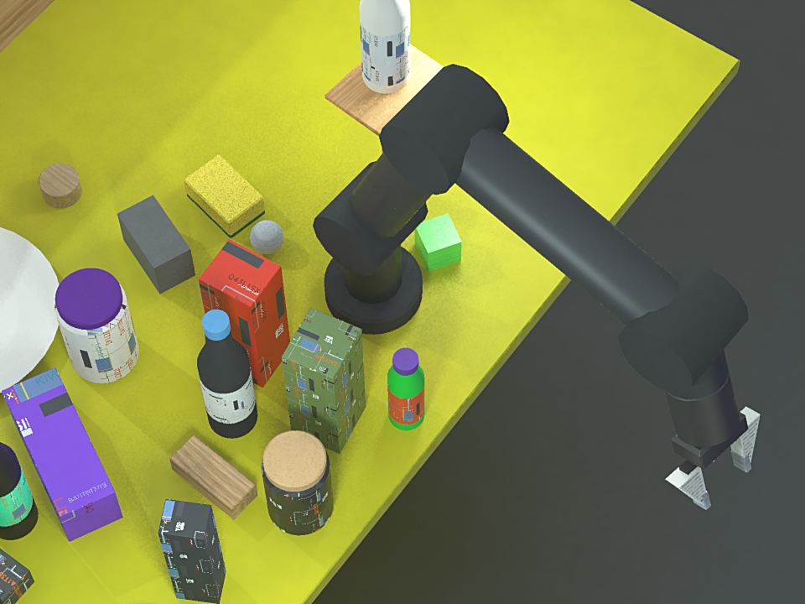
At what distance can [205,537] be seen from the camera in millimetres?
2129

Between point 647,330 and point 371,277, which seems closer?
point 647,330

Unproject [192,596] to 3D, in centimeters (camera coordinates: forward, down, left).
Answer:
(227.2, 33.7, 24.0)

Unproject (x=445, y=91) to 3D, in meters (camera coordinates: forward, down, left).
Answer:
(2.032, -0.215, -0.044)

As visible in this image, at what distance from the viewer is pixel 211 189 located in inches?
99.31

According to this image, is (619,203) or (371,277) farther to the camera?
(619,203)

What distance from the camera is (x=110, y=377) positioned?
7.905ft

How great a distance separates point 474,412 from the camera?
3.192 metres

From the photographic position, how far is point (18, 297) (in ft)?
8.148

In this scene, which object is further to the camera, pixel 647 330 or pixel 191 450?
pixel 191 450

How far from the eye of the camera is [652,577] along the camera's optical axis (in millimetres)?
3046

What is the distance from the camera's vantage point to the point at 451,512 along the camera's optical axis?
3104 mm

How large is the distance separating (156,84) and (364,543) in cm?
83.3

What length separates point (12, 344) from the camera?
2448 mm

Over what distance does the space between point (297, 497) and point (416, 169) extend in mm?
416

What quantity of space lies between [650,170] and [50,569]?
914mm

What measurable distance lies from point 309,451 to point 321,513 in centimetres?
9.7

